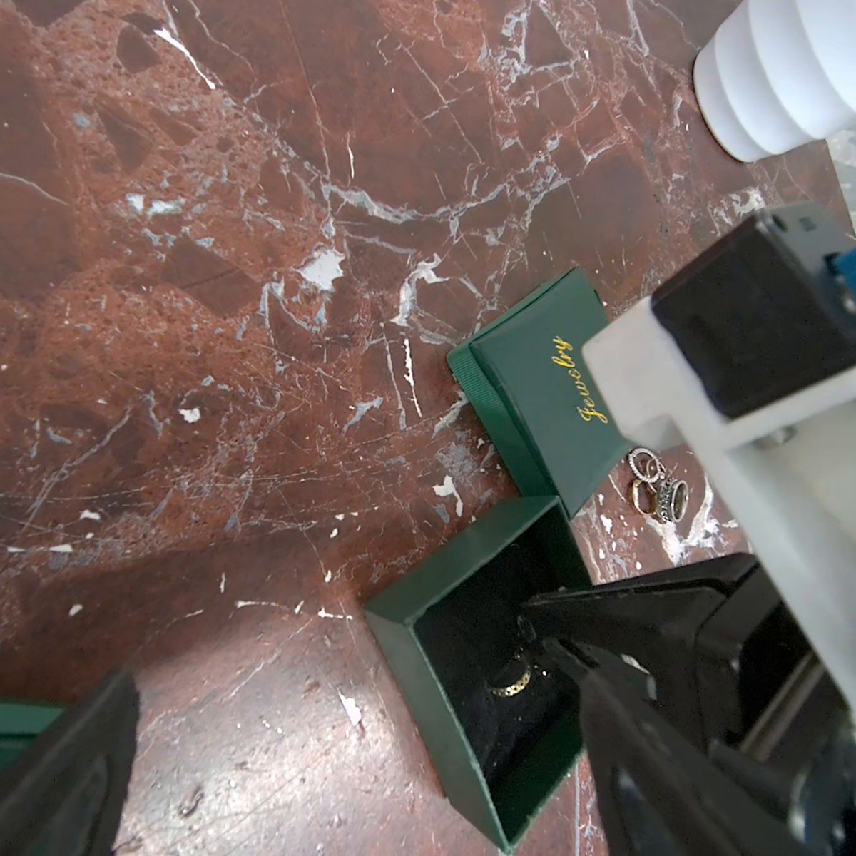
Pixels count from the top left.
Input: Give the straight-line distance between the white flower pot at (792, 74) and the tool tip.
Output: 17 inches
